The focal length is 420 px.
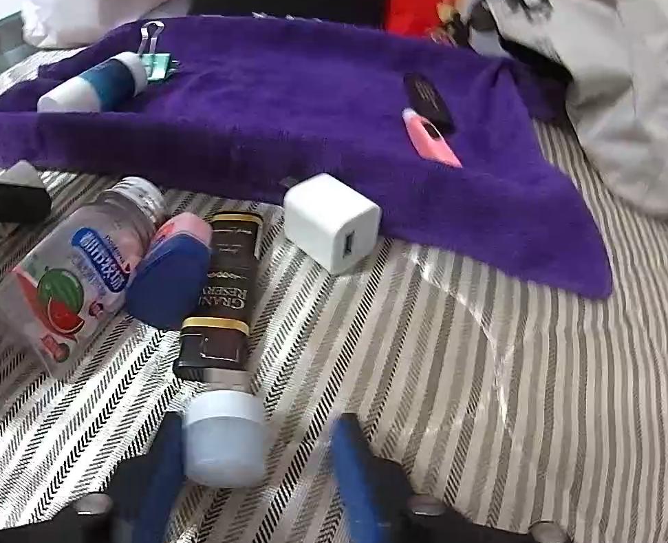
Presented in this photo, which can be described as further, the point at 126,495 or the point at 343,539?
the point at 343,539

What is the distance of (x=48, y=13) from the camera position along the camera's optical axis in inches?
13.48

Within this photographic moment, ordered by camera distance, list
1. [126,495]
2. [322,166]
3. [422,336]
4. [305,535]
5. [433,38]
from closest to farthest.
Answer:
[126,495] → [305,535] → [422,336] → [322,166] → [433,38]

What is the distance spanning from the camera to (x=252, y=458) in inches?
3.91

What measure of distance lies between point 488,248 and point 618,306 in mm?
81

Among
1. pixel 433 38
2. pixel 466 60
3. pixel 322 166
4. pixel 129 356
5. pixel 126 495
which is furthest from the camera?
pixel 433 38

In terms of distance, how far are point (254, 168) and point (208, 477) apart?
0.428ft

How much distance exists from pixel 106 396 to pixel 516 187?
0.172m

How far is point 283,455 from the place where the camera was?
116mm

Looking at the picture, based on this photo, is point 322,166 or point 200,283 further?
point 322,166

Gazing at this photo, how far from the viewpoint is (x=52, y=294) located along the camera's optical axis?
0.113 m

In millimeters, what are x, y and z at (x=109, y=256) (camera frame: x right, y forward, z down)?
(-77, 133, -7)

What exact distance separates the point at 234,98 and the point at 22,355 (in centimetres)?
21.0

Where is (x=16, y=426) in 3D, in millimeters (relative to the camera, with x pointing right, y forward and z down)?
(-105, 105, 50)

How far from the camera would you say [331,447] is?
0.386 feet

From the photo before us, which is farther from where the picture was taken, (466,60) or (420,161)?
(466,60)

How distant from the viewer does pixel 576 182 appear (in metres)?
0.252

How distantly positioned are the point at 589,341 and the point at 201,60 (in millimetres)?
340

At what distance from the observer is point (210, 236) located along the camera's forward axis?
0.147 meters

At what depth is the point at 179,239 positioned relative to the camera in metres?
0.135

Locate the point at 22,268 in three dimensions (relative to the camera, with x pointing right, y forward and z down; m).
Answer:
(-0.097, 0.107, -0.004)

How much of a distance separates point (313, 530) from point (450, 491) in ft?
0.141

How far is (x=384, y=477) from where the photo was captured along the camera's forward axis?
87 mm
